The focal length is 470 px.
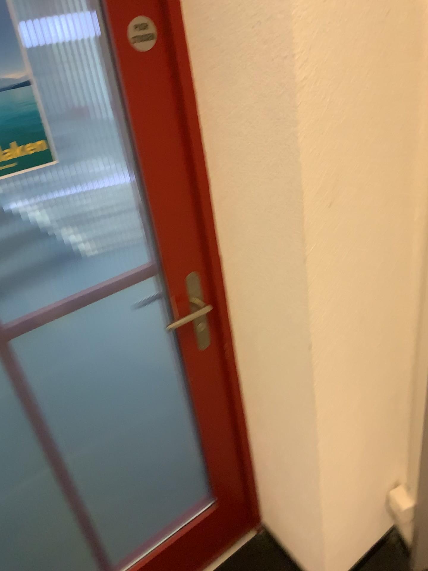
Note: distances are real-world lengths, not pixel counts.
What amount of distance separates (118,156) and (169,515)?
1.10 meters

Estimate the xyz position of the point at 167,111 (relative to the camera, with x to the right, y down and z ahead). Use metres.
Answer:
(-0.09, -0.35, 0.98)

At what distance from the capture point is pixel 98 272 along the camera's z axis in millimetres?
1495

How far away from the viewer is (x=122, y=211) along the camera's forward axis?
84.4 inches

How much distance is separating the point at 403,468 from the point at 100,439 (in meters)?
0.91

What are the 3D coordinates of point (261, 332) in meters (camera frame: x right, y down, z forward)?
(0.11, 0.13, 1.13)

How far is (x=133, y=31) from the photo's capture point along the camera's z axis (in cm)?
89

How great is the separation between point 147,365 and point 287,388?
0.37 meters

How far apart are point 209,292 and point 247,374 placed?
0.27 metres

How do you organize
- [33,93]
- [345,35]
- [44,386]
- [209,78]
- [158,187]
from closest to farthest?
[345,35] < [33,93] < [209,78] < [158,187] < [44,386]

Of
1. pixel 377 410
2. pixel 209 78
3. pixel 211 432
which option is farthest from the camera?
pixel 211 432

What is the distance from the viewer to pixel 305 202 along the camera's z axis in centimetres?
83

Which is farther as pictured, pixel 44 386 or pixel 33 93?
pixel 44 386

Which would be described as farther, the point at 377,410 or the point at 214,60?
the point at 377,410

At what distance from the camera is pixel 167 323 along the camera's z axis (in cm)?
118

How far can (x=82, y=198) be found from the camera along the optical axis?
209 centimetres

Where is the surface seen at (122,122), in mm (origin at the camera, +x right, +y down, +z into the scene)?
(-188, -325, 984)

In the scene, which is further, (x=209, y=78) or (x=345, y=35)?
(x=209, y=78)

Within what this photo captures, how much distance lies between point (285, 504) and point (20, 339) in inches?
36.2

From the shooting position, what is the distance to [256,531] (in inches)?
65.2

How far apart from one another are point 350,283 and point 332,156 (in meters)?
0.29

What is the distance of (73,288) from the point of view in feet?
4.49

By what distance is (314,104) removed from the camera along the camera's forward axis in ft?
2.52
